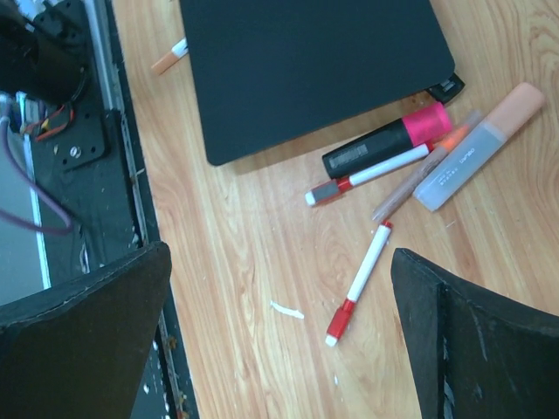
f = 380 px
point column 519, row 354 → the red-tipped pen at column 358, row 284 length	25.0 centimeters
point column 255, row 135 → point column 35, row 291 length	31.3 centimeters
point column 280, row 176 → point column 202, row 65 length	13.4 centimeters
point column 524, row 220 → point column 242, row 67 length	27.0 centimeters
camera depth of the red-tipped pen at column 358, row 284	30.6 centimeters
